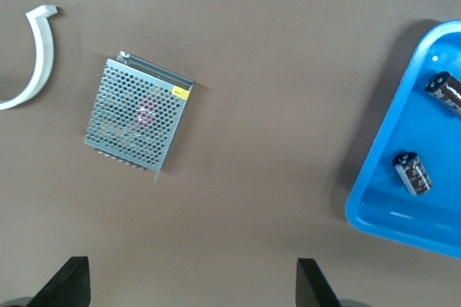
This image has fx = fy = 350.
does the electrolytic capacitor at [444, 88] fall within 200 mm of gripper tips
no
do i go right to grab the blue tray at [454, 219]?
yes
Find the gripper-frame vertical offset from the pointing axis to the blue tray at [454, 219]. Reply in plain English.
The TCP, moving up or down in the gripper frame to center on the blue tray at [454, 219], needs to go 63 mm down.
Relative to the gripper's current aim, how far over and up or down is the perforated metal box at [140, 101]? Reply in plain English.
75 mm left and 89 mm up to line up with the perforated metal box.
